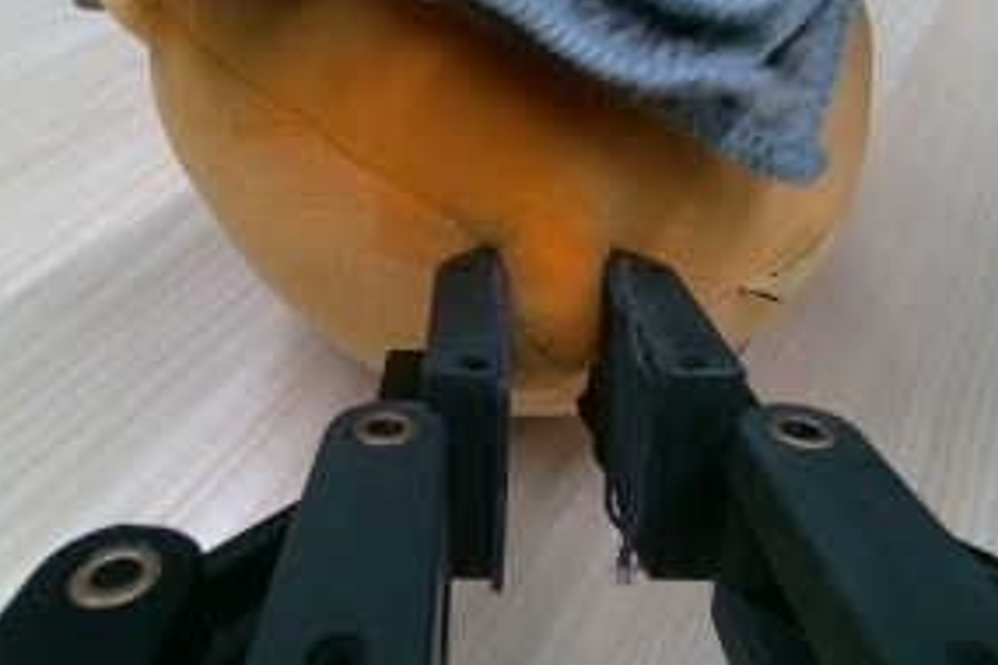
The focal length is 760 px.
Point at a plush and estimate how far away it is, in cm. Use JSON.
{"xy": [393, 141], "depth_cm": 10.1}
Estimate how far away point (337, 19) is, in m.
0.102
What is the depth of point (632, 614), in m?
0.133
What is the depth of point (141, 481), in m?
0.157
